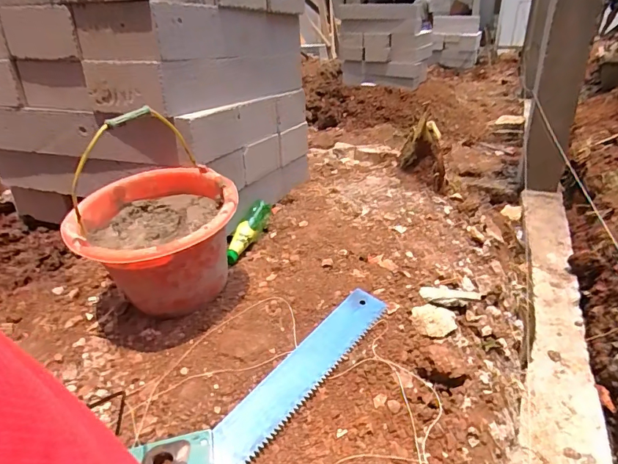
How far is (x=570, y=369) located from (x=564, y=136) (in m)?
1.38

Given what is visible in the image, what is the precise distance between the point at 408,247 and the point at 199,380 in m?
0.52

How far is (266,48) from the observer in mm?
1135

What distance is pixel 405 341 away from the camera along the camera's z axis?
725 millimetres

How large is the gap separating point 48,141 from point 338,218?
0.69 m

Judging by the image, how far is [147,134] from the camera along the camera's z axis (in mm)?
849

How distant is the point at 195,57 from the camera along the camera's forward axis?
2.934 ft

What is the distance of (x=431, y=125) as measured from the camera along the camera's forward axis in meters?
1.25

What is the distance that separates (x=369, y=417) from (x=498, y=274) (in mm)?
517

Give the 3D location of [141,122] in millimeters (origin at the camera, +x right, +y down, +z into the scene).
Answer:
(-313, -205, 828)

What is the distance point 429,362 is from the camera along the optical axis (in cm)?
66.6

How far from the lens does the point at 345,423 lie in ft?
2.04

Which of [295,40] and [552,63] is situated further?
[552,63]

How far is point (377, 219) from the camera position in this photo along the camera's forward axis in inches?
43.24

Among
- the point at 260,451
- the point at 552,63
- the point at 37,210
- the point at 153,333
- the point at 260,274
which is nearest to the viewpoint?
the point at 260,451

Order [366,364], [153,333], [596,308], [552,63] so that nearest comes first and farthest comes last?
1. [366,364]
2. [153,333]
3. [596,308]
4. [552,63]

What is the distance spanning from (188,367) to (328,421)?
0.25 m

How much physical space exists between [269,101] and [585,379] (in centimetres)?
104.1

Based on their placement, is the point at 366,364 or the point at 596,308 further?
the point at 596,308

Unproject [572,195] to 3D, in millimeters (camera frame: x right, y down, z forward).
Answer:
(1321, -180, 2120)

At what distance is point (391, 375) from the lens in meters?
0.67

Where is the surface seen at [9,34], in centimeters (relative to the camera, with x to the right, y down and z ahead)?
(-62.2, -41.0, 93.4)

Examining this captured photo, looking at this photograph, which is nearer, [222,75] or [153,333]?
[153,333]
